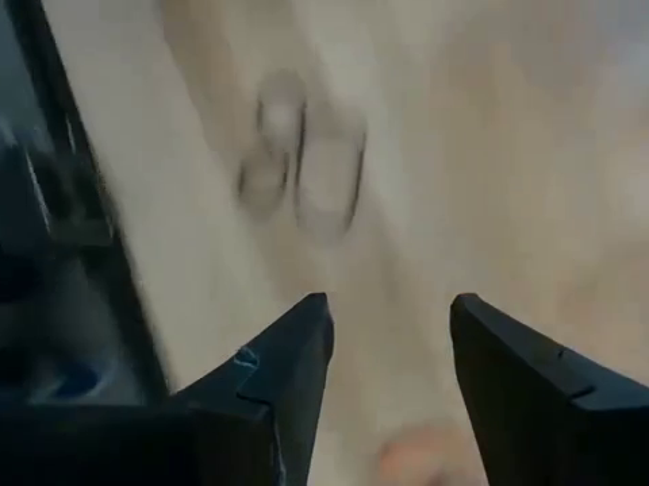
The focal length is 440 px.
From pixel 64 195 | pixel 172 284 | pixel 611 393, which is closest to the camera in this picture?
pixel 611 393

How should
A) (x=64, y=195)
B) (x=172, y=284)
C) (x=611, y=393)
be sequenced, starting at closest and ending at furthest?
1. (x=611, y=393)
2. (x=64, y=195)
3. (x=172, y=284)

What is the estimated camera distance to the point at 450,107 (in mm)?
240

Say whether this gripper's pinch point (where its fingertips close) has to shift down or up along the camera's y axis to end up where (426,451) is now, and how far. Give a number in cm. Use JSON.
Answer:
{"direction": "down", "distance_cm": 9.2}

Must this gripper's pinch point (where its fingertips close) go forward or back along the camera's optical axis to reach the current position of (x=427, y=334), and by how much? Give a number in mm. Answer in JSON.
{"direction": "forward", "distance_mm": 124}

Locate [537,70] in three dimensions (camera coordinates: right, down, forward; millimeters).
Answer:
(118, -96, 235)

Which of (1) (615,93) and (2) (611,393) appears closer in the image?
(2) (611,393)

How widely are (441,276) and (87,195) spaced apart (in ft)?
0.625

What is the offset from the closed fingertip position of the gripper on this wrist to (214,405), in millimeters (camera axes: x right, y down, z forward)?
(-32, 3, -50)

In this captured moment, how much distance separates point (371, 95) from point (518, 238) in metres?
0.113

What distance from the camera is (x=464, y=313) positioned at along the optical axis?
0.308ft

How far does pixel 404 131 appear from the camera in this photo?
0.242 meters

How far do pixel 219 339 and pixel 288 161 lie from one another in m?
0.105

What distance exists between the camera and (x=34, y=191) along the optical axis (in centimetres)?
20.7

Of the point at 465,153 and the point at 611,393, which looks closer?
the point at 611,393

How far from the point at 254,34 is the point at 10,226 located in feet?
0.524

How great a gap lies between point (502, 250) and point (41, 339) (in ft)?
0.850

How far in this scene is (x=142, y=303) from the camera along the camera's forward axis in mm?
250

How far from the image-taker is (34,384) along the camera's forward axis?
254mm

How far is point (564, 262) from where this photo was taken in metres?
0.225

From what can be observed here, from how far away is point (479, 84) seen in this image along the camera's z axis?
0.239 metres

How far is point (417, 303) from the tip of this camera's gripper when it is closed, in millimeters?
130

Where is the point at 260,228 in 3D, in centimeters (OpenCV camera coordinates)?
(-3.5, -0.8, 24.7)

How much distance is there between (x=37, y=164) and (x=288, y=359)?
0.202 m

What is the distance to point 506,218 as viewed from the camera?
9.10 inches

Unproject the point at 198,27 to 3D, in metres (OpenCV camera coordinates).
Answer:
(-0.073, -0.126, 0.261)
